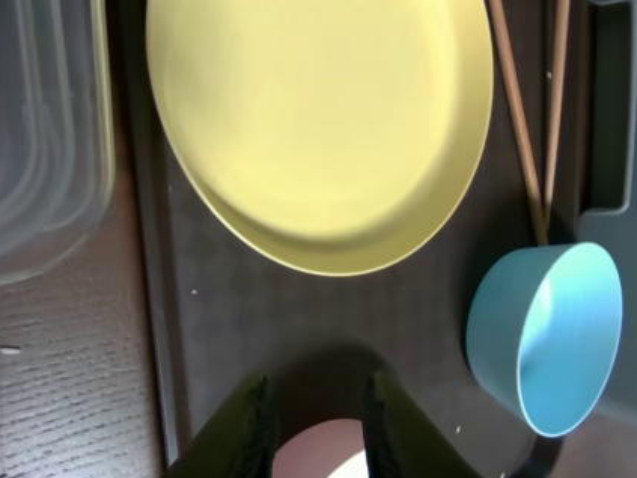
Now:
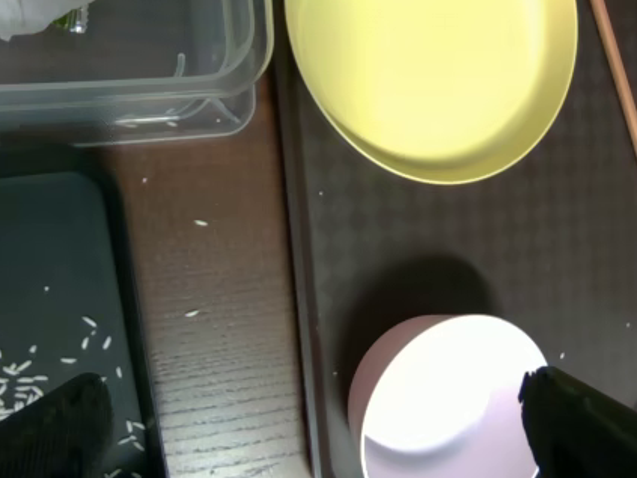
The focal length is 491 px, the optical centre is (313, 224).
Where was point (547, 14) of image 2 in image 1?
[459, 65]
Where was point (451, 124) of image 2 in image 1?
[355, 191]
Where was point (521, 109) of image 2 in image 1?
[430, 172]
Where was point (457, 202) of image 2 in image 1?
[360, 282]
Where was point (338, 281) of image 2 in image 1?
[218, 398]
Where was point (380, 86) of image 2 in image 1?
[273, 148]
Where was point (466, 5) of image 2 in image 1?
[374, 48]
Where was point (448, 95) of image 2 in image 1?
[352, 157]
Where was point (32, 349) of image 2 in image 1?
out of view
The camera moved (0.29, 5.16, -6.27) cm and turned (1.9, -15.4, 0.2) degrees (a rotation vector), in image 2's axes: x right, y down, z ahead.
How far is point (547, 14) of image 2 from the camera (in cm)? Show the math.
Same point in image 1: (459, 65)
Lens distortion: small
With the camera's turn undone = (459, 65) rotated by (-1.9, 15.4, -0.2) degrees = (616, 63)
Disparity in x = 616 - 547 = 69 px
Pixels from centre = 616 - 313 = 303 px
Depth = (focal length * move right - pixels from centre * move ahead) / disparity = (491 * 0.29 - 303 * (-6.27)) / 69 = (142.39 - (-1899.81)) / 69 = 2042.2 / 69 = 29.6 cm
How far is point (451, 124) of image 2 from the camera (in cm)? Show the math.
Same point in image 1: (355, 191)
Lens distortion: small
With the camera's turn undone = (355, 191) rotated by (-1.9, 15.4, -0.2) degrees = (494, 205)
Disparity in y = 205 - 124 = 81 px
Pixels from centre = 205 - 224 = -19 px
Depth = (focal length * move down - pixels from centre * move ahead) / disparity = (491 * 5.16 - (-19) * (-6.27)) / 81 = (2533.56 - 119.13) / 81 = 2414.43 / 81 = 29.8 cm
